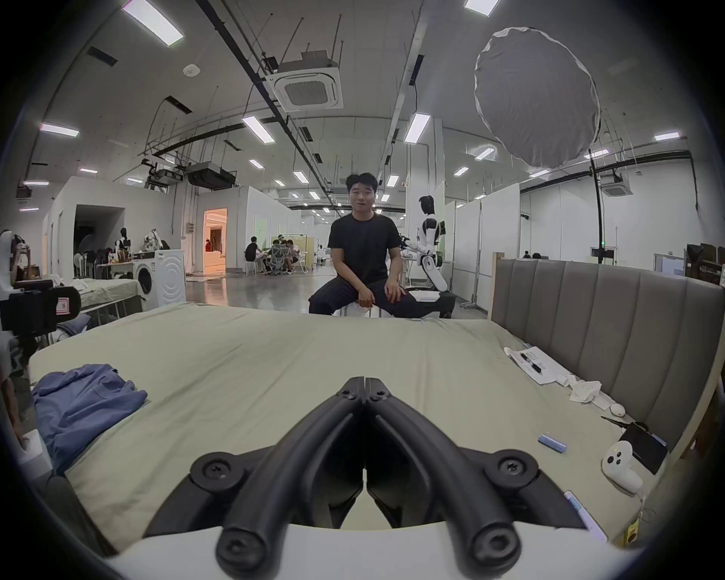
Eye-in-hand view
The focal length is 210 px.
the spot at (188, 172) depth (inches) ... 180.8
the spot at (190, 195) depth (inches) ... 218.0
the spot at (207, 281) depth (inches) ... 196.7
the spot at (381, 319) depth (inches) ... 42.1
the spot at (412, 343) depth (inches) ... 30.5
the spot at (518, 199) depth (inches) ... 78.6
